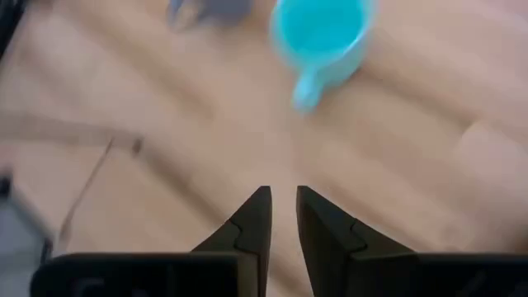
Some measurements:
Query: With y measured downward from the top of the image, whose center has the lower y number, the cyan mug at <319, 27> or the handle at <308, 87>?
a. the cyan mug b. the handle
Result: a
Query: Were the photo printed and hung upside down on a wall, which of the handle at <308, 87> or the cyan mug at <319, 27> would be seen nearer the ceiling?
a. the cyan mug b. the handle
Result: b
